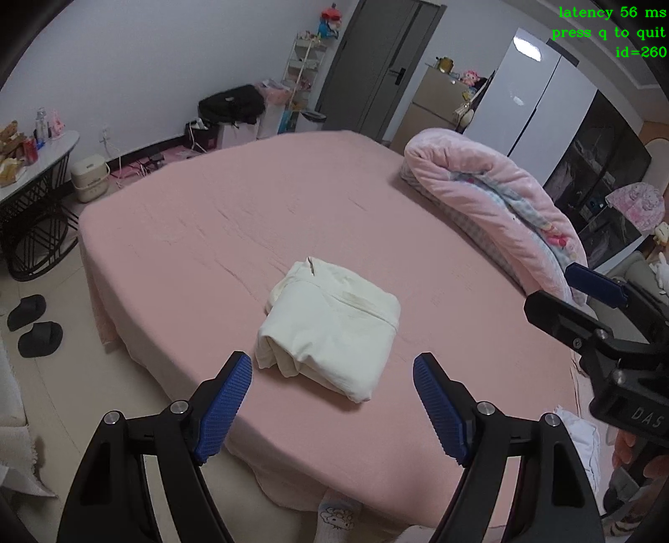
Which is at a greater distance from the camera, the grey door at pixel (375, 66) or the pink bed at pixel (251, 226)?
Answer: Farther: the grey door
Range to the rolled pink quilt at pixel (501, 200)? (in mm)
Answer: Its depth is about 740 mm.
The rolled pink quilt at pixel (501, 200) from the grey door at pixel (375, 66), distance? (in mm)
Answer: Just about 2495 mm.
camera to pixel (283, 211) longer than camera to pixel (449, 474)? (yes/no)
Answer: Yes
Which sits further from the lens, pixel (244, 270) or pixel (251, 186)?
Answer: Pixel (251, 186) is further.
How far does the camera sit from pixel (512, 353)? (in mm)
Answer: The depth is 530 mm.
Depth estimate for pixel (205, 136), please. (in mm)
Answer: 1570 mm from the camera.
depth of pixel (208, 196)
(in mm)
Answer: Somewhere near 529 mm.
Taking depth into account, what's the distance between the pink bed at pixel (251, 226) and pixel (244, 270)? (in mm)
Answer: My estimate is 127 mm.
